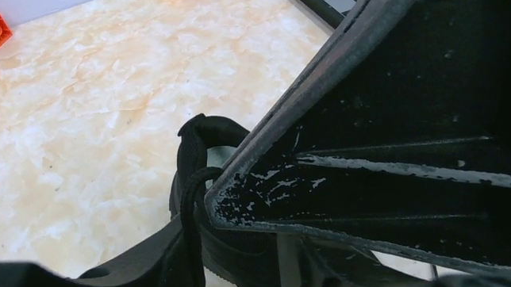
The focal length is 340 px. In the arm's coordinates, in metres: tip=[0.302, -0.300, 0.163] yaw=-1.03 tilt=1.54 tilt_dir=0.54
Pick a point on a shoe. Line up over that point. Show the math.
Shoe: at (240, 256)
Where the gripper would land: (243, 260)
Error right in the image ≈ -0.002 m
Error up in the image ≈ 0.002 m
Image right, in the arm's axes = (cos(yaw), sin(yaw)) = (cos(-1.03), sin(-1.03)) = (0.515, -0.857)
Image up, in the arm's axes = (-sin(yaw), cos(yaw)) = (0.857, 0.515)
Move = error right × image right + error up × image up = -0.002 × (0.515, -0.857) + 0.002 × (0.857, 0.515) = (0.001, 0.003) m
Target = tip + move = (0.302, -0.300) + (0.001, 0.003) = (0.303, -0.297) m
Length of the move = √(0.001² + 0.003²) = 0.003 m
Lined up already (within 0.02 m)? 0.003 < 0.02, so yes
